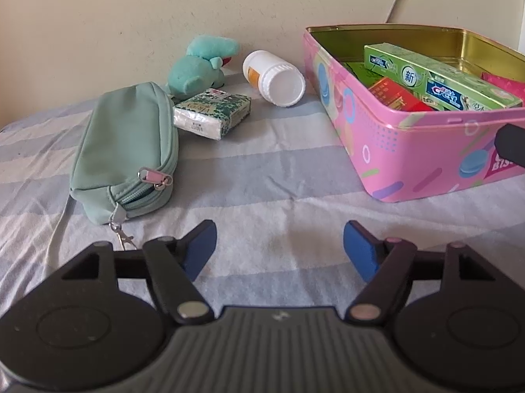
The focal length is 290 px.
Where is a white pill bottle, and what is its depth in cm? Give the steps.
Position in the image: (275, 78)
Edges: (259, 92), (289, 62)
Apparent span = √((289 − 259)² + (92 − 62)²) = 42 px
Actual span ≈ 4.8 cm
Depth = focal length × actual span / apparent span = 290 × 4.8 / 42 = 33.1 cm
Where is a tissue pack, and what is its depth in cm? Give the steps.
Position in the image: (212, 113)
Edges: (174, 105), (242, 120)
Apparent span = √((242 − 174)² + (120 − 105)²) = 70 px
Actual span ≈ 7.0 cm
Depth = focal length × actual span / apparent span = 290 × 7.0 / 70 = 29.0 cm
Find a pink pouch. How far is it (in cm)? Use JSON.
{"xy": [521, 88], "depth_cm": 23.8}
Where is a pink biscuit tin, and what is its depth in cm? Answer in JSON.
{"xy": [412, 149], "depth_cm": 17.0}
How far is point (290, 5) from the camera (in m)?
0.411
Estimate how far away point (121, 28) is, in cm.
39.4
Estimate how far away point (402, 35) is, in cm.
42.0
